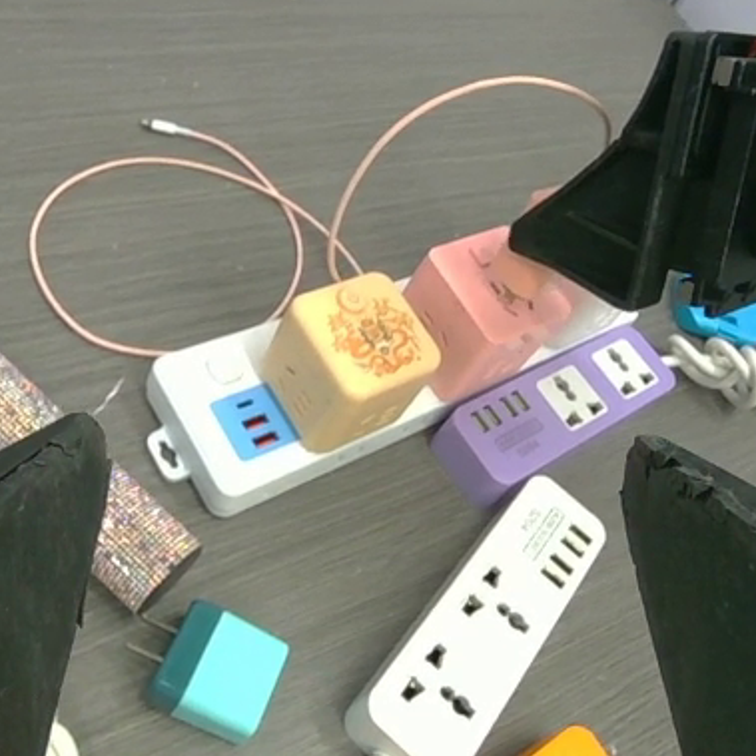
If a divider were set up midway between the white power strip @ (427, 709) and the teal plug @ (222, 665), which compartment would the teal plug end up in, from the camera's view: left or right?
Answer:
left
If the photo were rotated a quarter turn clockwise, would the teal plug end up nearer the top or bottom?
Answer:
top
